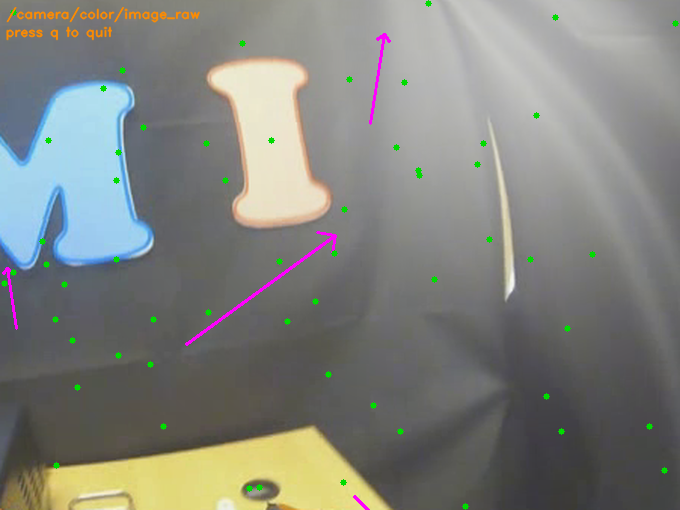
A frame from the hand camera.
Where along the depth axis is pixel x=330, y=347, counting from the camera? 79.9 cm.
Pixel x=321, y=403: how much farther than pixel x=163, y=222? 13.1 cm.
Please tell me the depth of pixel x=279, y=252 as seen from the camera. 75.2 cm.
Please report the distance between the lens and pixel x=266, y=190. 74.1 cm.
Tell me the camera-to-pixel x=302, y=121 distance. 76.7 cm.
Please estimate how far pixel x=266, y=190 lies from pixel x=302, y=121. 14.8 cm.
